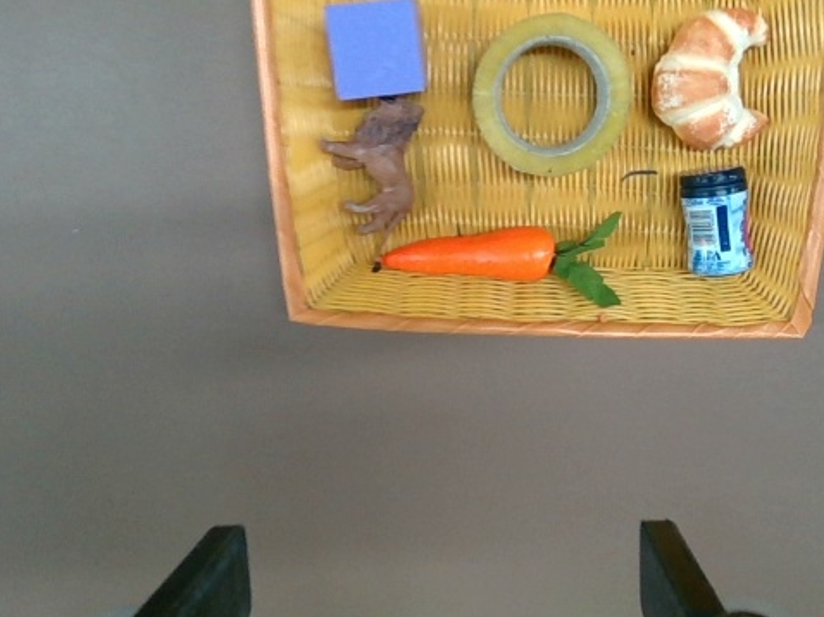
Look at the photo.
In the camera image, which one lacks the other on its right side: the carrot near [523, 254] or the croissant?
A. the croissant B. the carrot
=> A. the croissant
Which side of the tape do I nudge, left or right, so it ends up farther from the middle of the image?
A. right B. left
=> B. left
In a photo editor, should I drag the carrot left or right to bring it horizontally closer to the croissant?
A. left B. right
=> B. right
If every pixel's x were replaced by width minus x, which side would the tape land on, left or right?
A. right B. left
=> B. left
